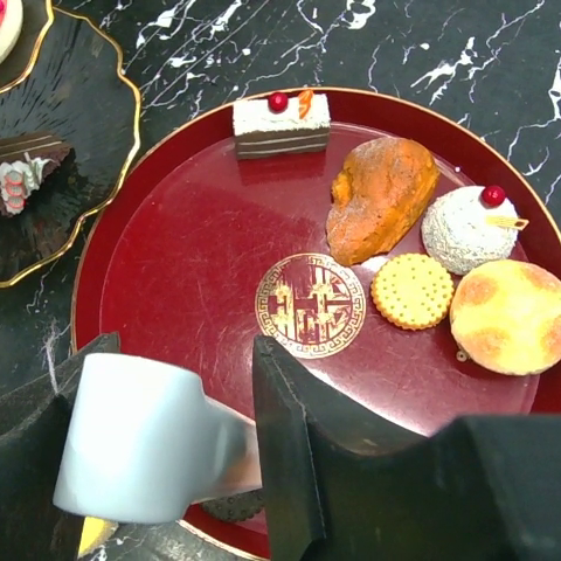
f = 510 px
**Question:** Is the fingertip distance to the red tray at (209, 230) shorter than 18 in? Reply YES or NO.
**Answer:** YES.

